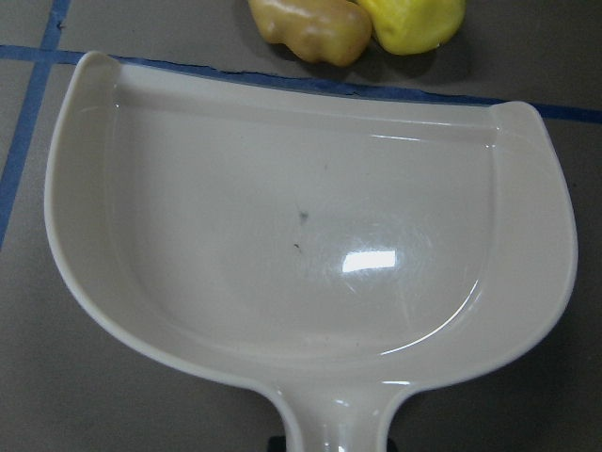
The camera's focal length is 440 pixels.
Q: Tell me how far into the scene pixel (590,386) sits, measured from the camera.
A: The camera is 22.8 cm from pixel (590,386).
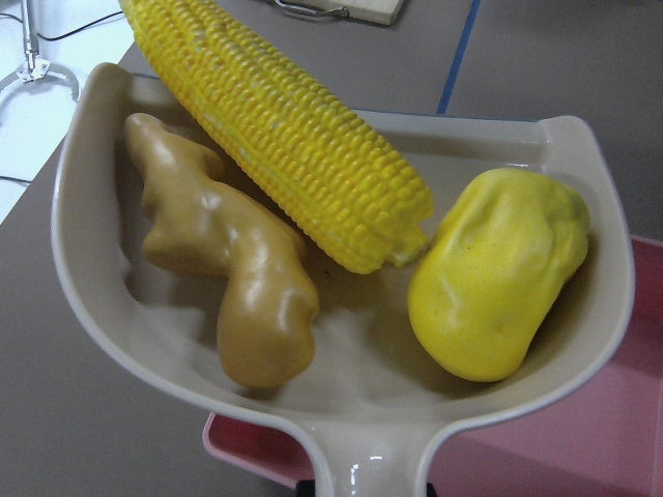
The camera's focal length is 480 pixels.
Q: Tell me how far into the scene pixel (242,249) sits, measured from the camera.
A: The camera is 17.8 cm from pixel (242,249).
